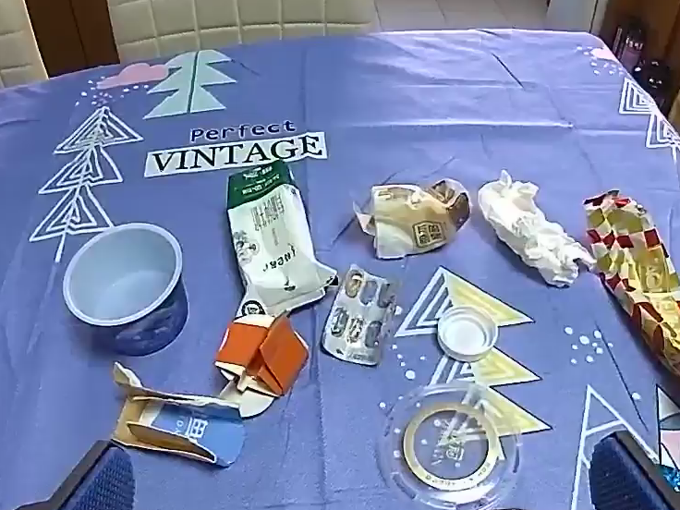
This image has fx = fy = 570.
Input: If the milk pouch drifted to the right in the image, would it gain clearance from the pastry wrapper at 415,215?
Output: no
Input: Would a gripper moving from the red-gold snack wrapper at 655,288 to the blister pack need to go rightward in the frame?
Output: no
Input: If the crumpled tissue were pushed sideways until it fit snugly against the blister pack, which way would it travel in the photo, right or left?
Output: left
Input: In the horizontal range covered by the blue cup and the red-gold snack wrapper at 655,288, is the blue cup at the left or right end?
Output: left
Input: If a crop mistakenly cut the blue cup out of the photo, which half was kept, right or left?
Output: right
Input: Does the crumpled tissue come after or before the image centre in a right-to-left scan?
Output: before
